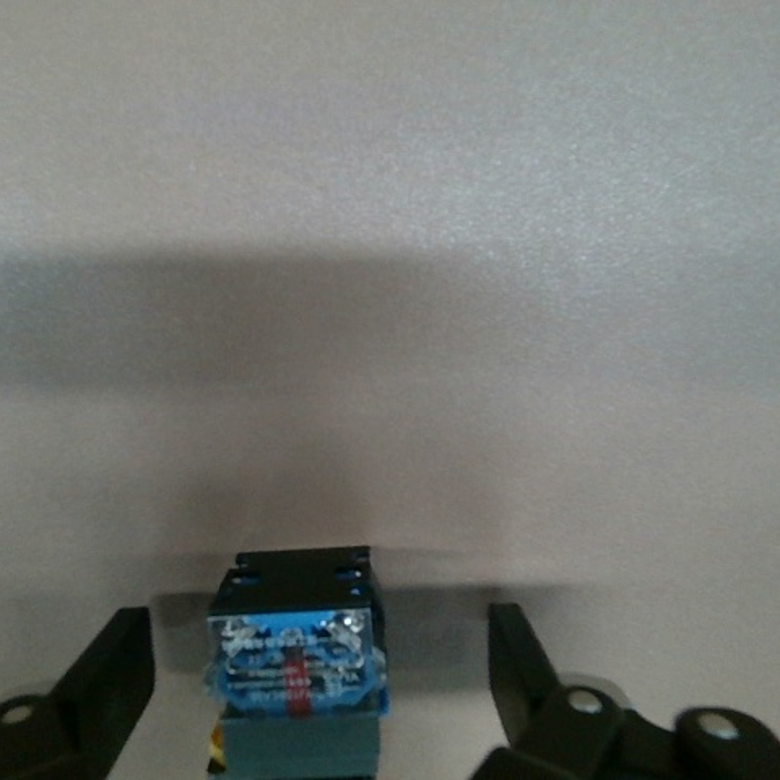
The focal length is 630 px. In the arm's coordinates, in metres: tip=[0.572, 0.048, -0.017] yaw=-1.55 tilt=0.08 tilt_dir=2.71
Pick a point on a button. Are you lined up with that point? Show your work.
Button: pixel (299, 652)
Spot straight below the gripper: (320, 621)
Gap right in the image ≈ 0.000 m
Gap up in the image ≈ 0.016 m (as if seen from straight overhead; perspective puts the point's pixel below the landing spot)
Image right, in the arm's axes = (cos(yaw), sin(yaw)) = (cos(-1.55), sin(-1.55)) = (0.021, -1.000)
Image up, in the arm's axes = (-sin(yaw), cos(yaw)) = (1.000, 0.021)
Move = gap right × image right + gap up × image up = 0.000 × (0.021, -1.000) + 0.016 × (1.000, 0.021) = (0.016, 0.000) m
Target = tip + move = (0.572, 0.048) + (0.016, 0.000) = (0.588, 0.048) m
Length of the move = √(0.016² + 0.000²) = 0.016 m
Lined up (within 0.02 m)? 0.016 < 0.02, so yes
